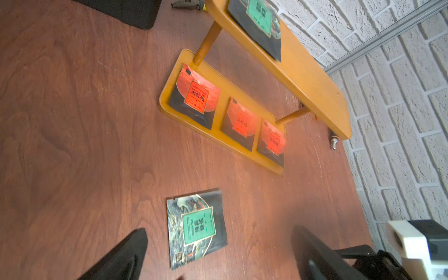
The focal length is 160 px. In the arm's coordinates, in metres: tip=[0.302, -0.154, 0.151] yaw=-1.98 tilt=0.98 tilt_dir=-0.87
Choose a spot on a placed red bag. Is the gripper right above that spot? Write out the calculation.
Placed red bag: pixel (195, 95)
Where the gripper would land: (160, 220)
Offset right in the picture: about 0.029 m
Offset up in the picture: about 0.185 m
Picture right, in the arm's axes = (cos(yaw), sin(yaw)) = (cos(-1.98), sin(-1.98)) = (-0.398, -0.917)
Picture up, in the arm's axes = (-sin(yaw), cos(yaw)) = (0.917, -0.398)
Move = offset right * picture right + offset up * picture up = 0.029 * (-0.398, -0.917) + 0.185 * (0.917, -0.398) = (0.158, -0.100) m
Goal = tip + move = (0.302, -0.154) + (0.158, -0.100) = (0.460, -0.254) m
Length of the move = sqrt(0.158^2 + (-0.100)^2) = 0.187 m
Lined up (within 0.02 m)? 0.187 >= 0.02, so no
